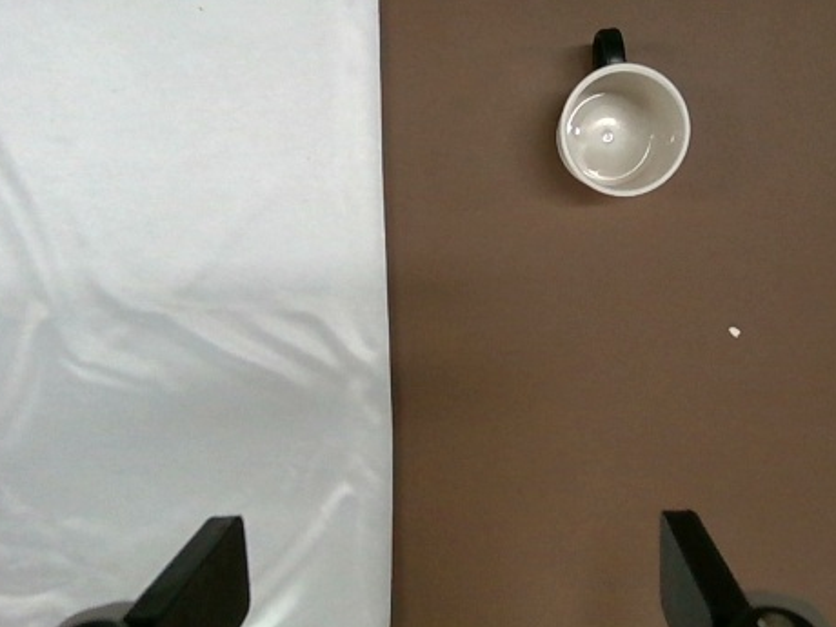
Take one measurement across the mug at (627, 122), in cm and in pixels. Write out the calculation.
Real size ≈ 10.6 cm
Edge pixels: (597, 191), (651, 70)
Size in the image = √((651 - 597)² + (191 - 70)²) = 133 px
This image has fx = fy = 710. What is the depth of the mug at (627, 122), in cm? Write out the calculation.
Distance from the camera = focal length × real size / size in the image = 710 × 10.6 / 133 = 56.6 cm
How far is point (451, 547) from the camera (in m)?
0.641
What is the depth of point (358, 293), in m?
0.610
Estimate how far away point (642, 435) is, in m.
0.627
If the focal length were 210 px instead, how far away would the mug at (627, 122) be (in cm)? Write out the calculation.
Distance from the camera = focal length × real size / size in the image = 210 × 10.6 / 133 = 16.7 cm
